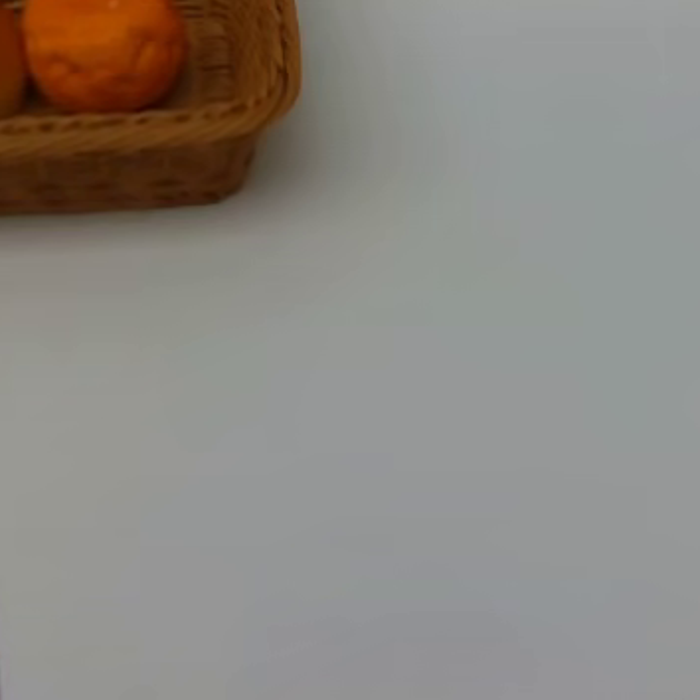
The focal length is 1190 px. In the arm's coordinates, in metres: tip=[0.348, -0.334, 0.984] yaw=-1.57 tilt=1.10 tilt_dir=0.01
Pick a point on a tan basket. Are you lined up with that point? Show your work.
Tan basket: pixel (20, 157)
Where the gripper would land if lowered straight down: below the picture
Offset right in the picture ≈ -0.152 m
Offset up in the picture ≈ 0.295 m
Picture right, in the arm's axes = (cos(yaw), sin(yaw)) = (cos(-1.57), sin(-1.57)) = (0.001, -1.000)
Picture up, in the arm's axes = (-sin(yaw), cos(yaw)) = (1.000, 0.001)
Move = offset right · picture right + offset up · picture up = -0.152 · (0.001, -1.000) + 0.295 · (1.000, 0.001) = (0.295, 0.152) m
New position = tip + move = (0.348, -0.334) + (0.295, 0.152) = (0.643, -0.182) m
Distance to move = √(0.295² + 0.152²) = 0.332 m
Lined up (within 0.02 m)? 0.332 ≥ 0.02, so no
